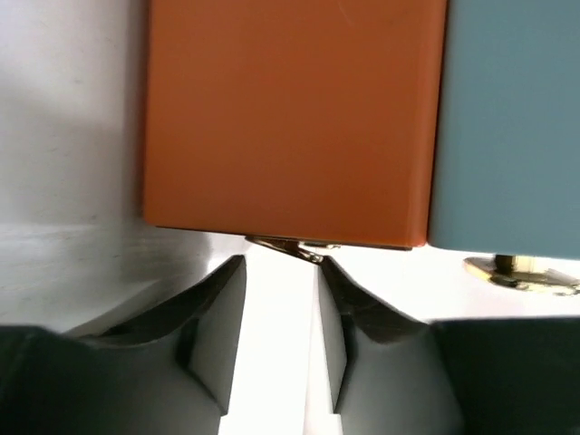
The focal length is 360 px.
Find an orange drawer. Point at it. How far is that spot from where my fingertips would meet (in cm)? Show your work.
Where the fingertips would meet: pixel (278, 261), depth ≈ 14.9 cm
Orange drawer: pixel (285, 119), depth ≈ 8.2 cm
Ahead = object depth - fingertip depth = 8.2 - 14.9 = -6.7 cm
Right of the fingertips ≈ 0.4 cm
Down from the fingertips ≈ -4.0 cm
Total distance = sqrt(ahead^2 + right^2 + down^2) = sqrt((-6.7)^2 + 0.4^2 + (-4.0)^2) = 7.8 cm
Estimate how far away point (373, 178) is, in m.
0.080
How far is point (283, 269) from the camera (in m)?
0.299
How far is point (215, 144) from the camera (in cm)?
8.6
